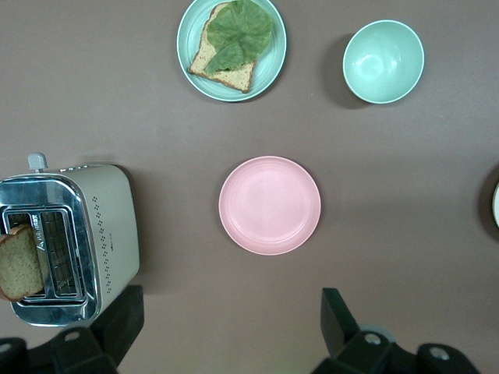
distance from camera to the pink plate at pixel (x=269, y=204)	0.611 m
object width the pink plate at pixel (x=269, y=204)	0.199 m
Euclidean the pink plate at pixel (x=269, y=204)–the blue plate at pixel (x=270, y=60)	0.274 m
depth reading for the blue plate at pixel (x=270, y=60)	0.556 m
